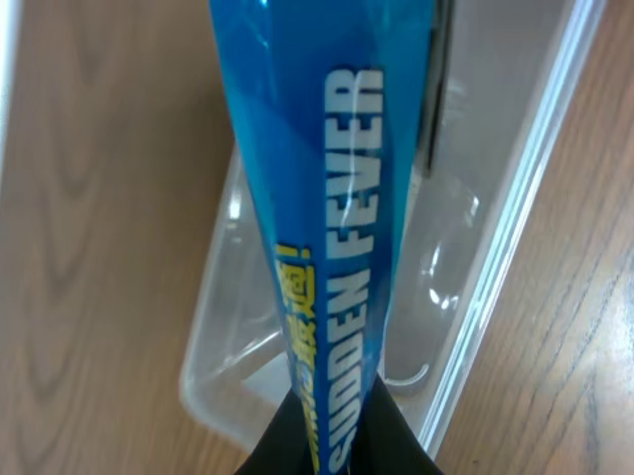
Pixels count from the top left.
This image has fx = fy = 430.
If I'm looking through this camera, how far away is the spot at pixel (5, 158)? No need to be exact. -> 0.42 m
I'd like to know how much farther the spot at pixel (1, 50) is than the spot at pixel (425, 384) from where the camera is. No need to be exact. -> 0.12 m
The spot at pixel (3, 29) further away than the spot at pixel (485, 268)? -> yes
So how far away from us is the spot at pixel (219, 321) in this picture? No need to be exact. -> 0.34 m
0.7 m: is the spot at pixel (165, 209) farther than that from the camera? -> no
